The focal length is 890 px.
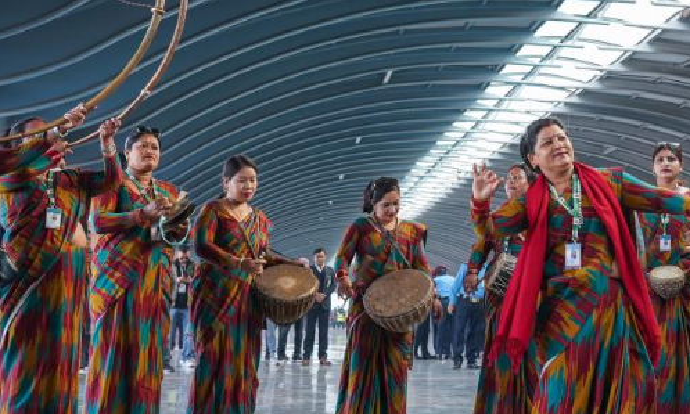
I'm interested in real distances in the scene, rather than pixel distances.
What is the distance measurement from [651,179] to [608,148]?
203 cm

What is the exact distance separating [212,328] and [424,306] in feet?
4.58

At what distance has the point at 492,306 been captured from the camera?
6.80 metres

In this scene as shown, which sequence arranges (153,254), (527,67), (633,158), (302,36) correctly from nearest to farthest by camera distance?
(153,254) → (302,36) → (527,67) → (633,158)

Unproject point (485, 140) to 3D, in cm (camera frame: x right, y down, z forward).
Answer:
(553, -262, 3452)

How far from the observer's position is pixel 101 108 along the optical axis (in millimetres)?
17342

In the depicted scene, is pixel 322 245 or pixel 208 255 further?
pixel 322 245

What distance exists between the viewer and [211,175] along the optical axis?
92.8ft

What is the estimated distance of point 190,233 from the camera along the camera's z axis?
597cm

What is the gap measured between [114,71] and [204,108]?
486 centimetres

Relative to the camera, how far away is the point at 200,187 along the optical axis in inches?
1130

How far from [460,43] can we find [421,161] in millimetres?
17831

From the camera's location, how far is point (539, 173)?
4.33 meters

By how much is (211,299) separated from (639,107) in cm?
2465

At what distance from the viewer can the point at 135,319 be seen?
5.45 metres

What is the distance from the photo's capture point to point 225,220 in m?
5.96

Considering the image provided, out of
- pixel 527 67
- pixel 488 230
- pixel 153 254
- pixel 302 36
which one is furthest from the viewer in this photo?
pixel 527 67

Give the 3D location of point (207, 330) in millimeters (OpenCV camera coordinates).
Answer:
(-889, 799, 5875)

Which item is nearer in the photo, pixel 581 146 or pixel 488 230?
pixel 488 230

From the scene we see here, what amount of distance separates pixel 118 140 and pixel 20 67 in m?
9.47

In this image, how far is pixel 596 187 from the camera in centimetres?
396

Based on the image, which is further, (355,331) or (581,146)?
(581,146)

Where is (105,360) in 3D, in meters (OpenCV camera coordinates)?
(-1.40, 0.90, 5.38)
